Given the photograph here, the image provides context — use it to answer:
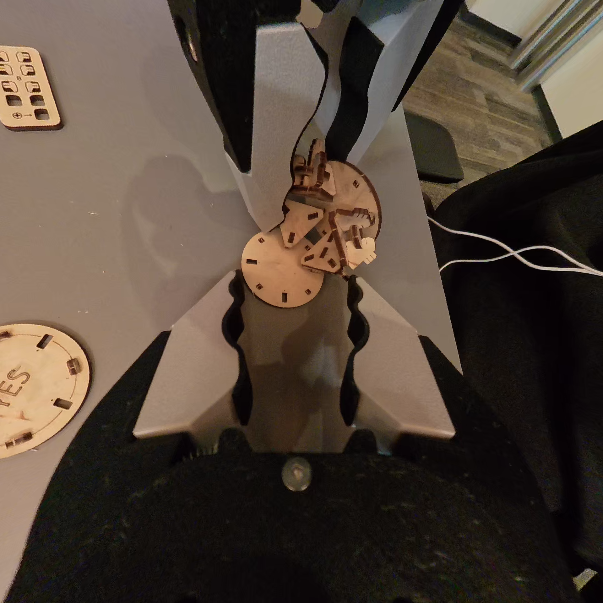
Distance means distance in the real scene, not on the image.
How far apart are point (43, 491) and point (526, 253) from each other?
306 mm

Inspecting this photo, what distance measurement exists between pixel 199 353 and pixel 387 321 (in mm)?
69

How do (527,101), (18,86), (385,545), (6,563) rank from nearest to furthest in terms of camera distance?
(385,545) < (6,563) < (18,86) < (527,101)

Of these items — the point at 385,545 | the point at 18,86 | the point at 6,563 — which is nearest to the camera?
the point at 385,545

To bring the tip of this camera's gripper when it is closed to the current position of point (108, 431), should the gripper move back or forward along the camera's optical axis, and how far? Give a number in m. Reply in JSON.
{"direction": "back", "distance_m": 0.092}

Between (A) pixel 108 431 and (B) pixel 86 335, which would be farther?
(B) pixel 86 335

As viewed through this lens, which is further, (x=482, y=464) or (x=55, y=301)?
(x=55, y=301)

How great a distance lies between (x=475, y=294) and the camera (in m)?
0.20

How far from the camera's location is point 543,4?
76.27 inches

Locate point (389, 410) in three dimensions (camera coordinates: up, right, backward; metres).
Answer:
(-0.029, 0.023, -0.066)

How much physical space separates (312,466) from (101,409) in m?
0.06

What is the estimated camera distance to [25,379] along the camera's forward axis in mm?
107

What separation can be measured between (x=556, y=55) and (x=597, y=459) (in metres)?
3.10

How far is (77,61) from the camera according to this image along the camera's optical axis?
15.5 centimetres

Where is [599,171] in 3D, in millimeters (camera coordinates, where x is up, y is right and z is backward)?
(97, 221, -188)

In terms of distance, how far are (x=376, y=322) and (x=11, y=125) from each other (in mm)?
207

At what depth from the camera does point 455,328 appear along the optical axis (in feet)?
0.68

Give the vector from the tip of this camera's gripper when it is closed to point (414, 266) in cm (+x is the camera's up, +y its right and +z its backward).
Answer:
(1.4, 9.0, -4.9)

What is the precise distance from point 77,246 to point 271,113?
0.12 meters

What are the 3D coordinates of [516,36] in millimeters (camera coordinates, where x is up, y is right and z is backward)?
(2262, 1838, -2160)

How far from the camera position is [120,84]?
0.16m

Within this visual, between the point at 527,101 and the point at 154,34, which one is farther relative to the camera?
the point at 527,101

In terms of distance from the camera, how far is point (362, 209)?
0.12 metres

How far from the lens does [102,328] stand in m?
0.12

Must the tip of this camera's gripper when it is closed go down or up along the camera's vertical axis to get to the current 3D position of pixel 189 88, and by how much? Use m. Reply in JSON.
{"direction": "up", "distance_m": 0.134}

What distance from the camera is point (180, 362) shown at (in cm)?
7.9

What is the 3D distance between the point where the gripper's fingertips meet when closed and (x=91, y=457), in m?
0.12
